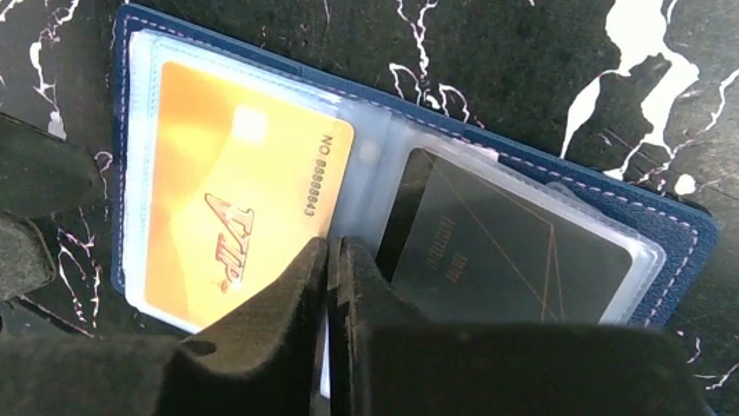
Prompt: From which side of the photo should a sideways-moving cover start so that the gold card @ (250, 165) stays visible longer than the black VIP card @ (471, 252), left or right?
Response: Right

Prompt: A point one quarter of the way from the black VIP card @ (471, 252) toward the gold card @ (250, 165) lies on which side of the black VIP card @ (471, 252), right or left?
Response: Left

